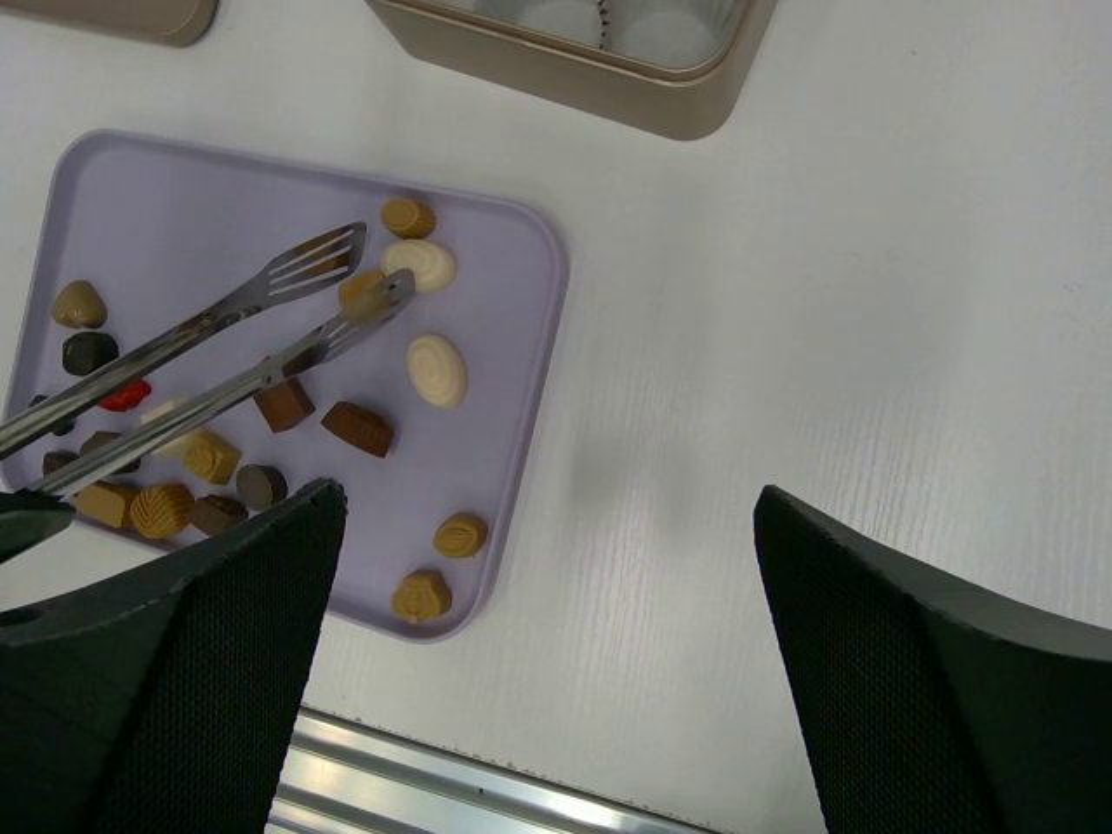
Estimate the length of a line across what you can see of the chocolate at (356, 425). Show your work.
Actual span ≈ 3.5 cm
Edge pixels: (328, 412), (392, 443)
Apparent span = √((392 − 328)² + (443 − 412)²) = 71 px
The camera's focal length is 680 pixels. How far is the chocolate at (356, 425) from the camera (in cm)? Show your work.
Depth = focal length × actual span ÷ apparent span = 680 × 3.5 ÷ 71 = 33.5 cm
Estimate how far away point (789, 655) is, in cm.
12.6
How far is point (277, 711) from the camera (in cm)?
11.6
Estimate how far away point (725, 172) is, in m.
0.32
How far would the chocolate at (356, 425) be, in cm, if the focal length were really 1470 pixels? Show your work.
Depth = focal length × actual span ÷ apparent span = 1470 × 3.5 ÷ 71 = 72.5 cm
